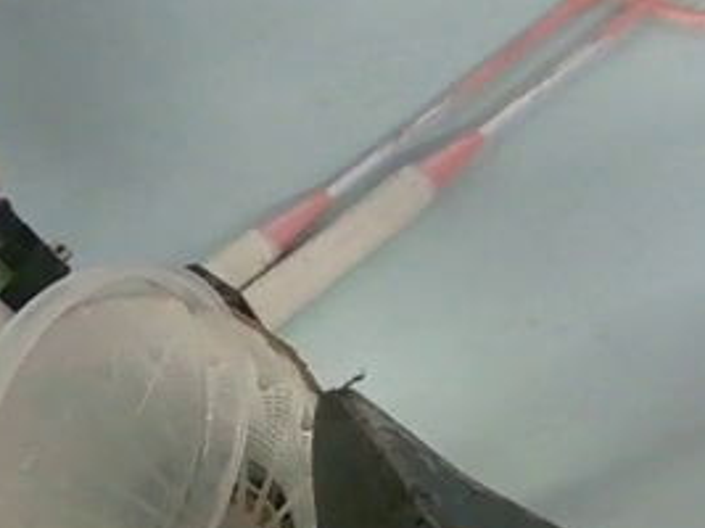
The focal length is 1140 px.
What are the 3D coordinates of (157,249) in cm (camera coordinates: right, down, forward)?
(-11.4, -0.8, 64.5)

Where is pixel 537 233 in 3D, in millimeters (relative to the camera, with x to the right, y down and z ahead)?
(96, -16, 651)

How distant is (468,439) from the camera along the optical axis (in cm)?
59.8

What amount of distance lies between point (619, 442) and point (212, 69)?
318 millimetres

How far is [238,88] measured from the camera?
2.286ft

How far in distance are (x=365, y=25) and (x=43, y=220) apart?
0.233 metres

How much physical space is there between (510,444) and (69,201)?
0.929ft

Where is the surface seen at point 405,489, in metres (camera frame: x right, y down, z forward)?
(0.004, 0.020, 0.106)

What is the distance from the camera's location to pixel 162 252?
2.117 ft

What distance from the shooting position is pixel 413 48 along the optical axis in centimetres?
70.9

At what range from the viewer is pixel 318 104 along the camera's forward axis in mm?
691

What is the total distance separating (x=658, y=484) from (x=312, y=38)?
1.068 feet

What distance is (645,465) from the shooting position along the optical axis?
59.4cm

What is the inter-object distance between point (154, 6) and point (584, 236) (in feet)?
0.990

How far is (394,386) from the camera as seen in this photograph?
0.610 metres

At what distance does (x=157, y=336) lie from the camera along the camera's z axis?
0.654 ft

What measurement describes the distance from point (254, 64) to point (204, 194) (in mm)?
96

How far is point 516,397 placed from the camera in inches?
23.98
